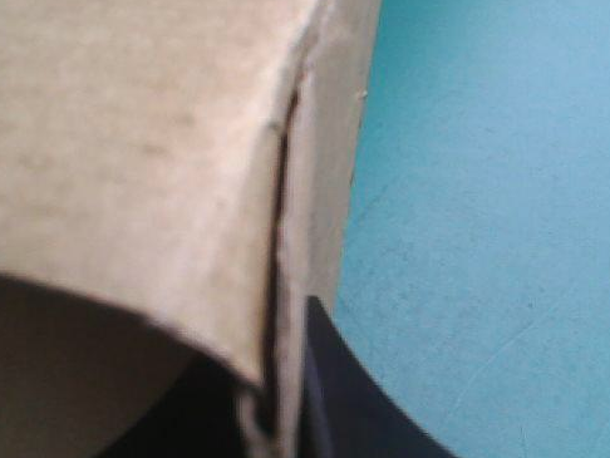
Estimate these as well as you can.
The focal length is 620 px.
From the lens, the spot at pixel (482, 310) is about 26.7 cm away.
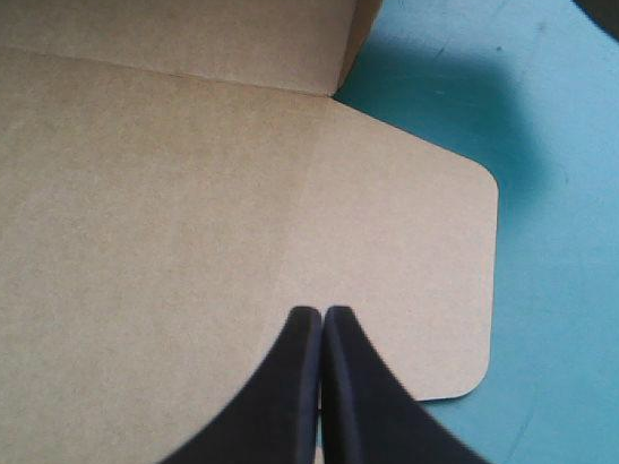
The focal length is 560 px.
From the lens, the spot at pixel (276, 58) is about 33.4 cm away.
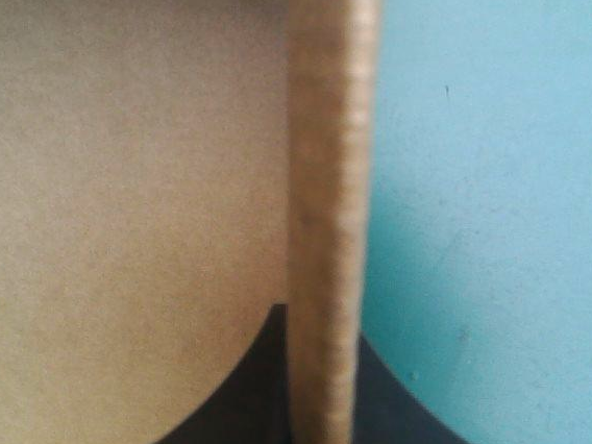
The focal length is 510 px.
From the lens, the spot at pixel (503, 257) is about 29.6 cm away.
